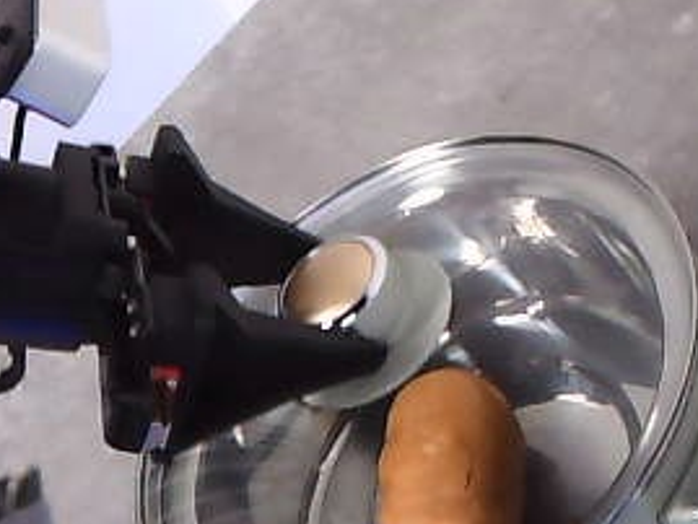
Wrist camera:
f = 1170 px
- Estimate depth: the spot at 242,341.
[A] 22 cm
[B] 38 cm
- B
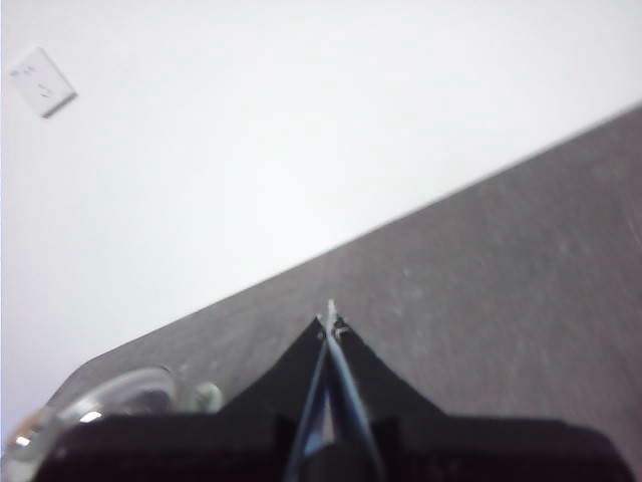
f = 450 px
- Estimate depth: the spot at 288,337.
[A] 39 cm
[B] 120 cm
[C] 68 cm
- C
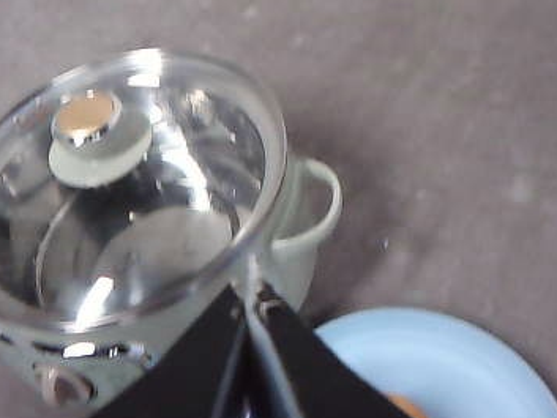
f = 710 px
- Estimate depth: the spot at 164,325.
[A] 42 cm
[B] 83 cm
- A
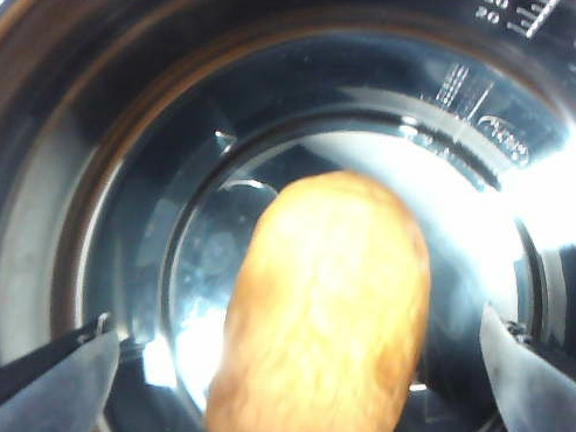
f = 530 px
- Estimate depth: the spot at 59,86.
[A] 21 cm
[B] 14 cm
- B
